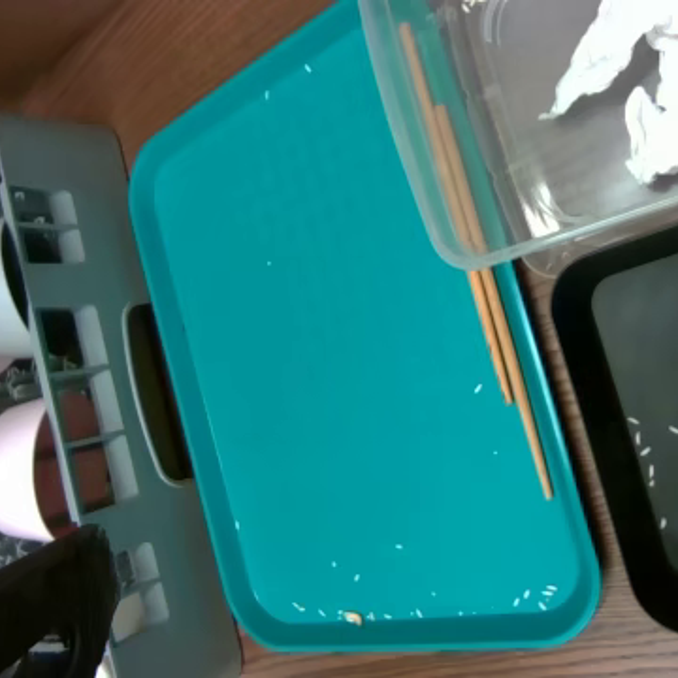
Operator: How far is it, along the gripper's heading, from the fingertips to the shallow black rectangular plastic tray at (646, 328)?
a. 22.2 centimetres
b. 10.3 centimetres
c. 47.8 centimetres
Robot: a.
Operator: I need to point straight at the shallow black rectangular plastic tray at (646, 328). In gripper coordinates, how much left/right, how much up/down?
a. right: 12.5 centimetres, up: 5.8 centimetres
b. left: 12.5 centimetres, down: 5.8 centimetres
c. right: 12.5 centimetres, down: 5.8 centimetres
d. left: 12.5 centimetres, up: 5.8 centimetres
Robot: c.
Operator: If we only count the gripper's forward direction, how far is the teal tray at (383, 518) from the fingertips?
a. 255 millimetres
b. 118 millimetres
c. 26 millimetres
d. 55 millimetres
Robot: a.
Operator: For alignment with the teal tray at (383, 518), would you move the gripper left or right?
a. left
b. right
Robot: a.
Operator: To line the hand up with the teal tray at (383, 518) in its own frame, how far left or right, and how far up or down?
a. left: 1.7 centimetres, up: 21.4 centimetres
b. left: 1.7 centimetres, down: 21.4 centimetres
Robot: b.
